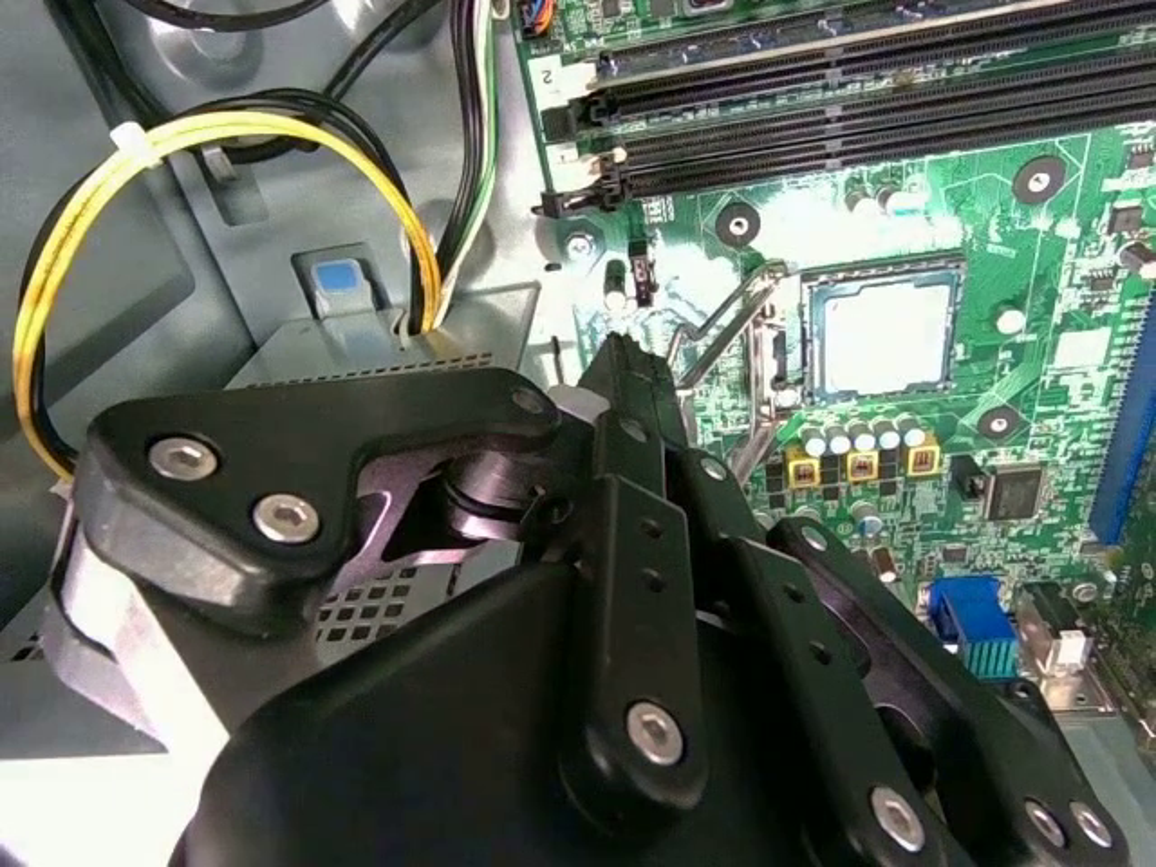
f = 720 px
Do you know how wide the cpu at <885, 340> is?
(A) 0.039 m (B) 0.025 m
(A)
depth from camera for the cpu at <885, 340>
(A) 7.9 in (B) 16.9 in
(A)
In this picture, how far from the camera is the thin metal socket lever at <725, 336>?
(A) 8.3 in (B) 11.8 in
(A)
